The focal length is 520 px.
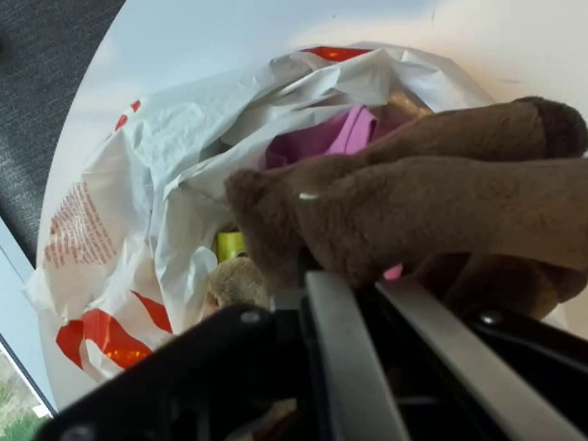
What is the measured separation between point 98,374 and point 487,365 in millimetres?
322

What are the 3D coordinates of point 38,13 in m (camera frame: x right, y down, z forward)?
(-0.540, -0.438, 1.051)

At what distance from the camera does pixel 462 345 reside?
4.18 inches

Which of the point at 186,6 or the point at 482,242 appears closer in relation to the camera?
the point at 482,242

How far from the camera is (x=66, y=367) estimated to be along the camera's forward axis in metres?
0.489

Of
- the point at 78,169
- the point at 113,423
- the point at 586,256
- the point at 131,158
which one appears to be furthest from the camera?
the point at 78,169

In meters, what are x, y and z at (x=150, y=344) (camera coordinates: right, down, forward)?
(-0.097, 0.084, 0.349)

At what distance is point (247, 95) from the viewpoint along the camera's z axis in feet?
1.021

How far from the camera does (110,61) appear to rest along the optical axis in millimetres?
387

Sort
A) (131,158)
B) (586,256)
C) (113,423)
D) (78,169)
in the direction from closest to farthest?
1. (113,423)
2. (586,256)
3. (131,158)
4. (78,169)

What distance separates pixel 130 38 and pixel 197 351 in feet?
1.108

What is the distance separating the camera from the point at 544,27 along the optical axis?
1.206 feet

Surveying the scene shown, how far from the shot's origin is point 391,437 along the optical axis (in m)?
0.075

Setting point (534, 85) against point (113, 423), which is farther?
point (534, 85)

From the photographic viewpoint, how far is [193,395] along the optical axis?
93mm

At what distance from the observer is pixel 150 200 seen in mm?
364

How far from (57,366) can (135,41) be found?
1.045ft

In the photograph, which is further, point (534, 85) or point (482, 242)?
point (534, 85)

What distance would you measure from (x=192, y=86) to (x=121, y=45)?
81mm

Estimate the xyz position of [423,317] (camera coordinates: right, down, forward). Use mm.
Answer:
(29, 22, 122)

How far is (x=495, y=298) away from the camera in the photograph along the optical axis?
145 millimetres

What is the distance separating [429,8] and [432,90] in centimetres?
6.7

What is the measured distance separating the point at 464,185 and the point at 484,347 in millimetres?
42
